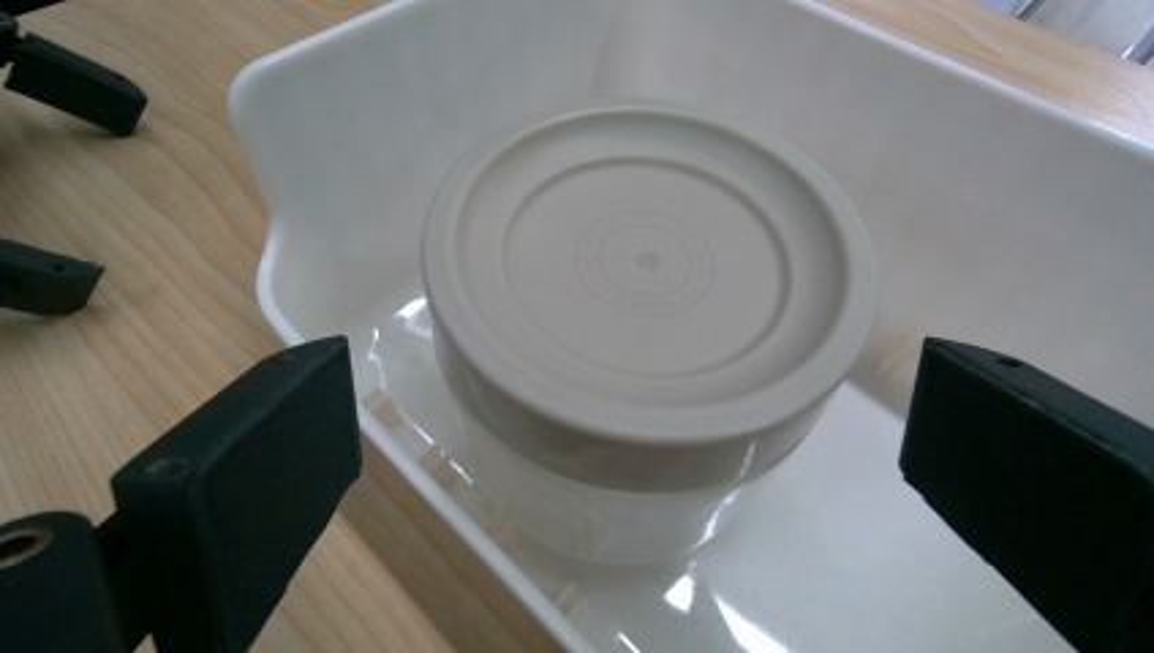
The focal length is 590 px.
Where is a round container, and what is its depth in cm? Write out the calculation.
Pixel: (646, 262)
Opposite edges: (425, 223), (842, 374)
Apparent span = √((842 − 425)² + (374 − 223)²) = 443 px
Actual span ≈ 7.3 cm
Depth = focal length × actual span / apparent span = 590 × 7.3 / 443 = 9.7 cm
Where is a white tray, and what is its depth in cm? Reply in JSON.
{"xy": [1000, 191], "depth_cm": 14.1}
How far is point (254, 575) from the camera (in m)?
0.065
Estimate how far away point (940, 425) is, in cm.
8.3
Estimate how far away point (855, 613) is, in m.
0.151
